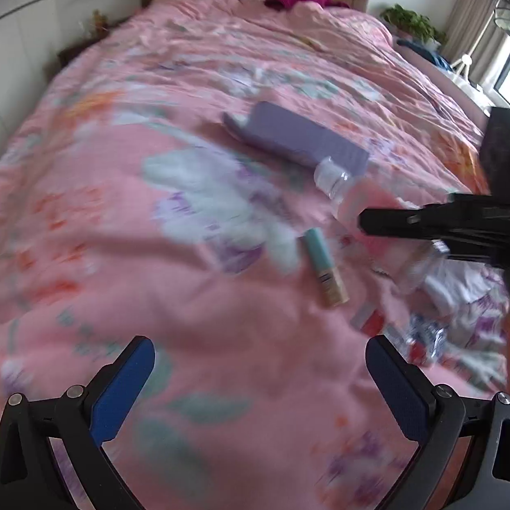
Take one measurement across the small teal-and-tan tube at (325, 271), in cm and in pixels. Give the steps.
Physical size: about 7.3 cm
Endpoints: (309, 229), (339, 304)
Apparent size = sqrt((339 - 309)^2 + (304 - 229)^2) = 81 px
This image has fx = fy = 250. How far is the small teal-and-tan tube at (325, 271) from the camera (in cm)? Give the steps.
Distance from the camera = focal length * physical size / apparent size = 250 * 7.3 / 81 = 22.5 cm
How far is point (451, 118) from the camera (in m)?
0.406
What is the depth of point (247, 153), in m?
0.212
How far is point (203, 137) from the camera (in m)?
0.198
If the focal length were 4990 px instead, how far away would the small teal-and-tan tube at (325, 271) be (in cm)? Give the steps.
Distance from the camera = focal length * physical size / apparent size = 4990 * 7.3 / 81 = 449.7 cm
